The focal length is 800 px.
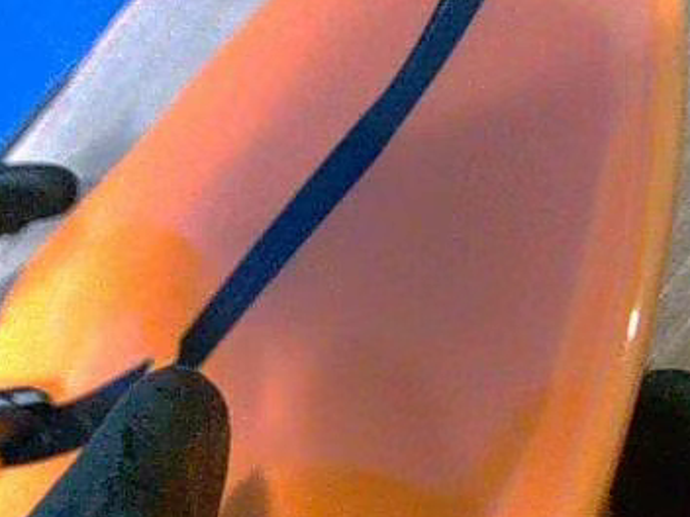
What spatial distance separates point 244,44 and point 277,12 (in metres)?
0.013

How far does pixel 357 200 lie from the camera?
5.64 inches

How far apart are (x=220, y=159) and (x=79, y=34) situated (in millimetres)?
198

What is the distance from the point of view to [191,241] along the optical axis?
196 millimetres

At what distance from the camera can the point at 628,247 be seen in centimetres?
6.7

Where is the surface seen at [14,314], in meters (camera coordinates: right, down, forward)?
(-0.101, 0.017, 0.243)

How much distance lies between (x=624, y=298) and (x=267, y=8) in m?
0.154

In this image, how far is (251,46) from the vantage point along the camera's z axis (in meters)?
0.201

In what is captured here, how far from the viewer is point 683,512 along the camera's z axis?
7.1cm

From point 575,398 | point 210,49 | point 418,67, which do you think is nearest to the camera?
point 575,398

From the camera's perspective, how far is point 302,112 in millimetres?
175

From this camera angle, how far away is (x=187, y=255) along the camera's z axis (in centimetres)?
19.5

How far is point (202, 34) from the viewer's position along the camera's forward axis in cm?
30.2

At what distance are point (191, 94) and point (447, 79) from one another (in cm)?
10.3

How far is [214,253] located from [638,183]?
0.128 meters

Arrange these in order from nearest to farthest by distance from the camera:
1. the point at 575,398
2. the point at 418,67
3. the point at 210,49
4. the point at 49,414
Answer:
the point at 575,398 → the point at 418,67 → the point at 49,414 → the point at 210,49

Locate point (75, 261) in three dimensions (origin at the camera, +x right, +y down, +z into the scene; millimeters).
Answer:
(-80, 1, 239)

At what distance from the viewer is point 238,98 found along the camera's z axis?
19.9 centimetres

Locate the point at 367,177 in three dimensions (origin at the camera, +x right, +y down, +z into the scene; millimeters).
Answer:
(4, -14, 144)

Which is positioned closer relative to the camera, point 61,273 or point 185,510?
point 185,510

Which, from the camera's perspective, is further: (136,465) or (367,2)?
(367,2)

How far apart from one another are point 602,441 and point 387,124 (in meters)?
0.093

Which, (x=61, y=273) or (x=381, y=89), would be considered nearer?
(x=381, y=89)
